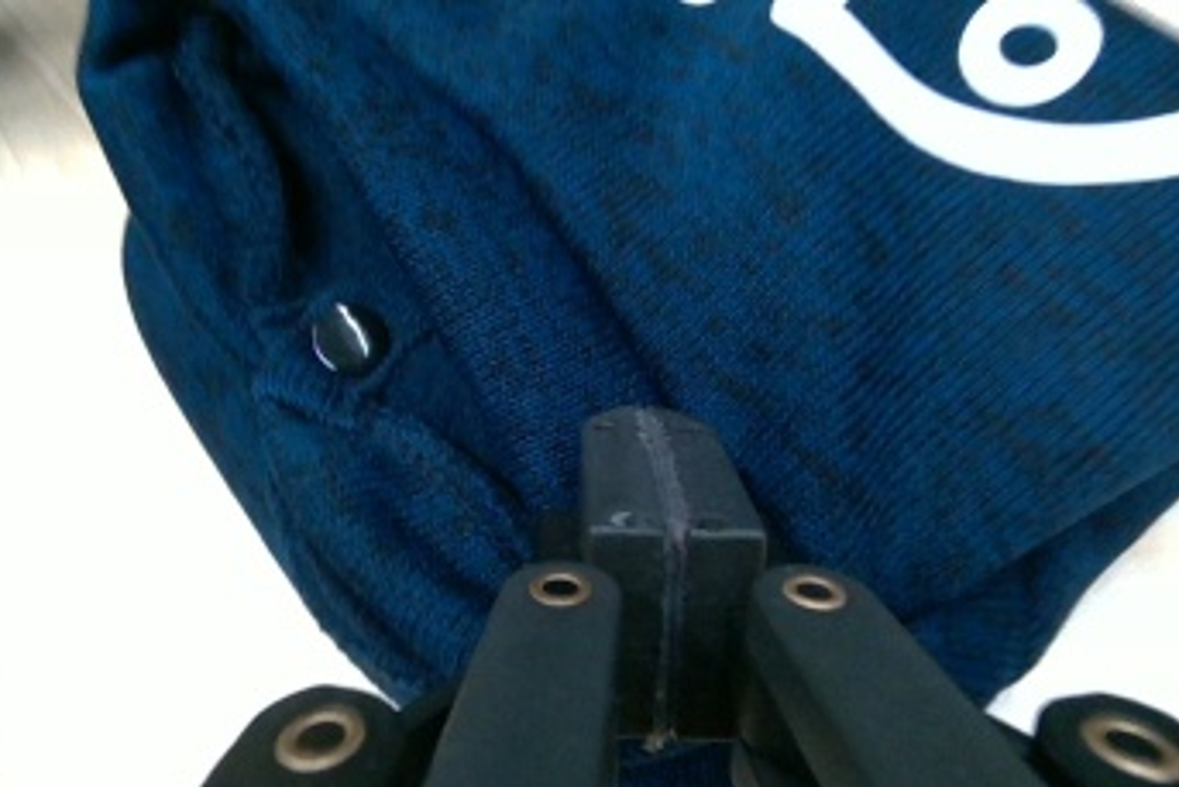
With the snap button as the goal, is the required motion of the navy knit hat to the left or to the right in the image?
left
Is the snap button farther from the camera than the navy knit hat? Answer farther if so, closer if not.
farther
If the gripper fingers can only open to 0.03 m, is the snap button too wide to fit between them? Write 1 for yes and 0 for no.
0
